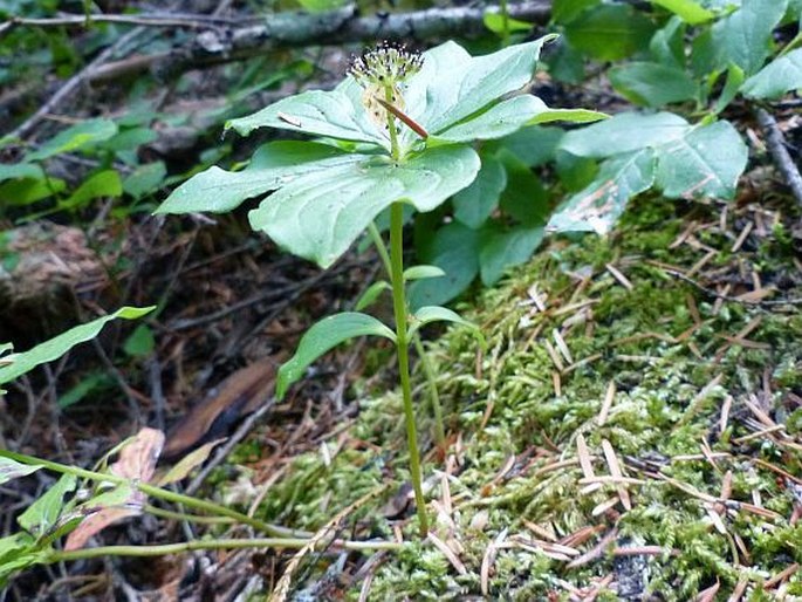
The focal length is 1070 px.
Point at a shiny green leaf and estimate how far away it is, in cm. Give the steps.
Position in the image: (327, 342)
Opposite edges: (276, 377), (372, 316)
Apparent size = √((372 - 276)² + (377 - 316)²) = 114 px
True size ≈ 3.0 cm
Distance from the camera = focal length × true size / apparent size = 1070 × 3.0 / 114 = 28.2 cm
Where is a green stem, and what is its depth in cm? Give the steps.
Position in the image: (402, 325)
Opposite edges: (388, 86), (423, 535)
Apparent size = √((423 - 388)² + (535 - 86)²) = 450 px
True size ≈ 11.6 cm
Distance from the camera = focal length × true size / apparent size = 1070 × 11.6 / 450 = 27.6 cm
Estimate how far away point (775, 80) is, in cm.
32.8
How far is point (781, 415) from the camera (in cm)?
30.5
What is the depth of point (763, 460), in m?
0.293
